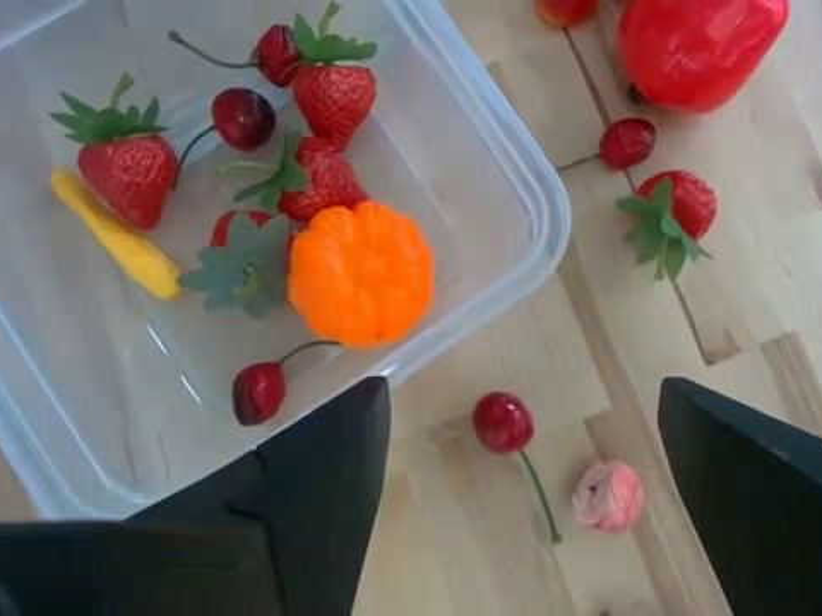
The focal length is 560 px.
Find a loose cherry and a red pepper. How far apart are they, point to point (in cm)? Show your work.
Loose cherry: at (499, 420), depth ≈ 20.6 cm
Red pepper: at (704, 43), depth ≈ 20.2 cm
Gap in the image plane ≈ 15.7 cm
Depth gap = 20.6 - 20.2 = 0.4 cm
Distance = sqrt(gap in the image plane^2 + depth gap^2) = sqrt(15.7^2 + 0.4^2) = 15.7 cm
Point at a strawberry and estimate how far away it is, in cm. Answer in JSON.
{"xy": [677, 211], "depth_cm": 21.3}
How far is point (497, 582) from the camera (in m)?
0.218
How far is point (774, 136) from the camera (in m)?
0.248
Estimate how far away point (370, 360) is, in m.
0.225
